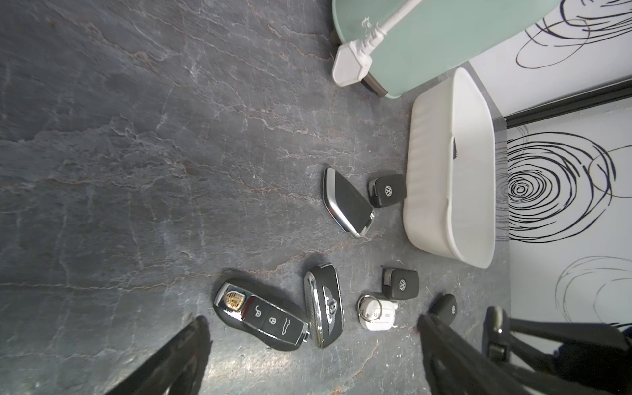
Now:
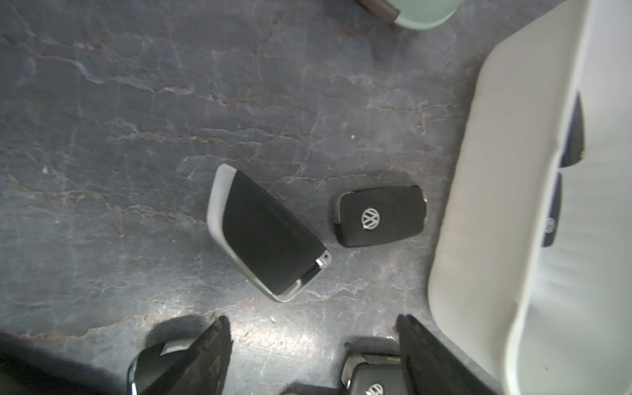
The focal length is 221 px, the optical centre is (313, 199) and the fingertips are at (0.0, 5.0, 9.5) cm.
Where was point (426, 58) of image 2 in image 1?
[391, 109]
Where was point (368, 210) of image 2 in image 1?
[387, 187]
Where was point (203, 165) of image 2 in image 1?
[315, 170]
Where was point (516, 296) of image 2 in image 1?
[447, 195]
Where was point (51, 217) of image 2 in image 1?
[258, 202]
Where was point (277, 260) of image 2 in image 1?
[356, 215]
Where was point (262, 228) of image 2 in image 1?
[349, 199]
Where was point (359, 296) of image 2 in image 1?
[383, 237]
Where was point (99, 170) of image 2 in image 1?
[275, 175]
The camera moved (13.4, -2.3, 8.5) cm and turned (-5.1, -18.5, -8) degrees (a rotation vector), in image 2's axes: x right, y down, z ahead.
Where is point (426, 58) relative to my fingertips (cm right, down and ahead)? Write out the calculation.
Same point in image 1: (391, 109)
Lens distortion: small
Without the rotation = (391, 109) rotated by (5.1, 18.5, 8) degrees = (510, 83)
Parallax in x = 510 − 426 = 84 px
Pixels from centre = 510 − 313 = 197 px
Depth = (focal length × move right − pixels from centre × move ahead) / parallax = (221 × 13.4 − 197 × 8.5) / 84 = (2961.4 − 1674.5) / 84 = 1286.9 / 84 = 15.3 cm
Right of the camera ≈ 7.8 cm
Down from the camera ≈ -9.1 cm
Offset = (right, down, depth) − fingertips = (7.8, -9.1, 15.3) − (0.0, 5.0, 9.5) = (7.8, -14.1, 5.8) cm
If I closed now, would that point be between the fingertips? no
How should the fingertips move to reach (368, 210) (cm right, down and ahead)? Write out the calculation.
Same point in image 1: (387, 187)
Lens distortion: small
Without the rotation = (387, 187) rotated by (5.1, 18.5, 8) degrees = (483, 181)
Parallax in x = 483 − 368 = 115 px
Pixels from centre = 483 − 313 = 170 px
Depth = (focal length × move right − pixels from centre × move ahead) / parallax = (221 × 13.4 − 170 × 8.5) / 115 = (2961.4 − 1445) / 115 = 1516.4 / 115 = 13.2 cm
Right of the camera = (x − centre x) × depth / focal length = (368 − 313) × 13.2 / 221 = 3.3 cm
Down from the camera = (y − centre y) × depth / focal length = (210 − 199) × 13.2 / 221 = 0.7 cm
Offset = (right, down, depth) − fingertips = (3.3, 0.7, 13.2) − (0.0, 5.0, 9.5) = (3.3, -4.3, 3.7) cm
If I closed now, would that point be between the fingertips? no
